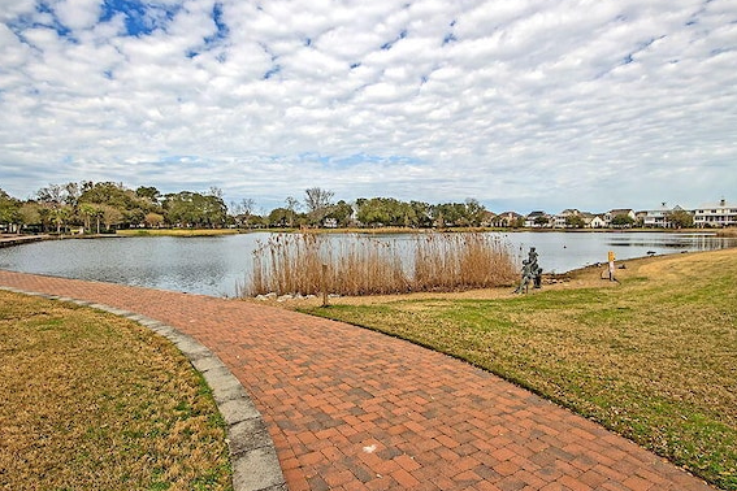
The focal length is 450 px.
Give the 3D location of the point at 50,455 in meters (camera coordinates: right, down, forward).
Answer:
(-1.83, 1.21, 2.60)

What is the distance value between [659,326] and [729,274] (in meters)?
6.59

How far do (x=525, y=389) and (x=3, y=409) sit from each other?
397 centimetres

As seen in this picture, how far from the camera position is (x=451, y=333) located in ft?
18.8

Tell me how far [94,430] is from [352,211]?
73719mm

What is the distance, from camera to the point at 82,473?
7.95ft

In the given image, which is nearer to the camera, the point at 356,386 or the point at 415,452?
the point at 415,452

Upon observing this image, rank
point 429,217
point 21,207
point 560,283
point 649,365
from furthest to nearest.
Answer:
1. point 429,217
2. point 21,207
3. point 560,283
4. point 649,365

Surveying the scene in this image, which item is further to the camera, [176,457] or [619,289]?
[619,289]

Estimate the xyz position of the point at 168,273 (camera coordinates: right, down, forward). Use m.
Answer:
(-7.91, 1.11, 17.68)

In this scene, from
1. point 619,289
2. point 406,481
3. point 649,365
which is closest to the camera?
point 406,481

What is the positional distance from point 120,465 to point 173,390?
113 cm

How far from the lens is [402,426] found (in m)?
3.12

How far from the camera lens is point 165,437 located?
2841mm

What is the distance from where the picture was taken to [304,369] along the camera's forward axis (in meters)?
4.31

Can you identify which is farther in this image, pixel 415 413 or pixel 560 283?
pixel 560 283

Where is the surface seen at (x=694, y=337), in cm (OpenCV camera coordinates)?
(395, 111, 542)

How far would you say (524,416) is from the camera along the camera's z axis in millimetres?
3302

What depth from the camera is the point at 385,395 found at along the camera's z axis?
12.0 ft

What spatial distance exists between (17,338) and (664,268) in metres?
17.7

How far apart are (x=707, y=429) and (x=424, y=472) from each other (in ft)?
6.66

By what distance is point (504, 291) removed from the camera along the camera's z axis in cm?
1172

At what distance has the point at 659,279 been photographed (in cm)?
1196
